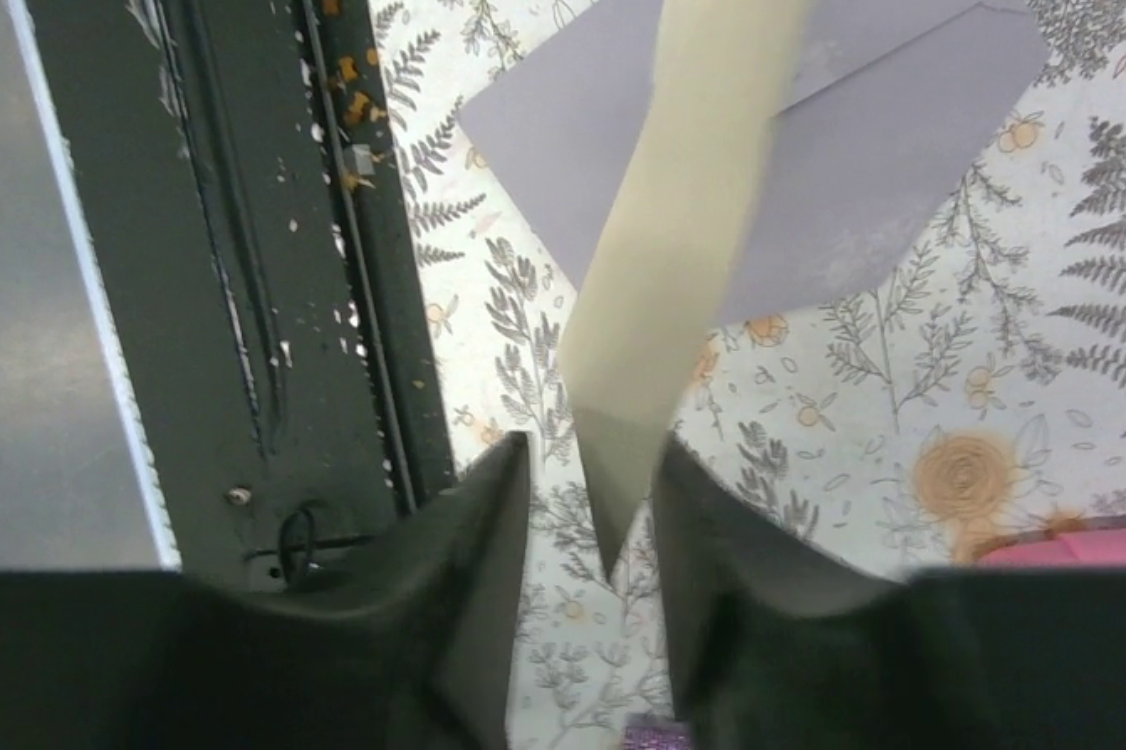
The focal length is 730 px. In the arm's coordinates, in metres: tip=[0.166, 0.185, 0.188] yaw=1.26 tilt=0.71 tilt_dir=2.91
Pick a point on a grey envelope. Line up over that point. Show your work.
Grey envelope: at (923, 52)
Spot straight below the gripper: (622, 327)
Offset right in the picture ≈ 0.127 m
Offset up in the picture ≈ 0.115 m
Picture right, in the arm's axes = (cos(yaw), sin(yaw)) = (cos(1.26), sin(1.26)) = (0.306, 0.952)
Picture up, in the arm's axes = (-sin(yaw), cos(yaw)) = (-0.952, 0.306)
Move = offset right × picture right + offset up × picture up = 0.127 × (0.306, 0.952) + 0.115 × (-0.952, 0.306) = (-0.071, 0.156) m
Target = tip + move = (0.166, 0.185) + (-0.071, 0.156) = (0.095, 0.341) m
Distance to move = √((-0.071)² + 0.156²) = 0.171 m
Lined up to begin with (within 0.02 m)? 0.171 ≥ 0.02, so no
